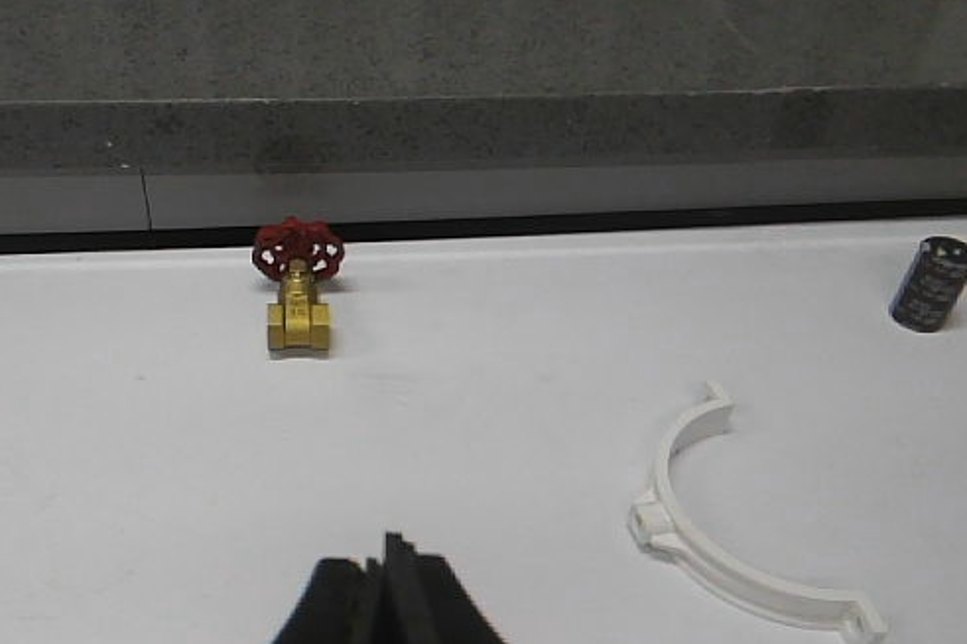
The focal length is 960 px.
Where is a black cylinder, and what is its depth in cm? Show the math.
Pixel: (942, 264)
Opposite edges: (912, 327), (956, 239)
Span in the image = √((956 − 912)² + (327 − 239)²) = 98 px
True span ≈ 5.1 cm
Distance = focal length × true span ÷ span in the image = 960 × 5.1 ÷ 98 = 50.0 cm
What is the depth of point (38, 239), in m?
0.584
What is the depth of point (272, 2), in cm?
62.3
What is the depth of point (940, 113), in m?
0.559
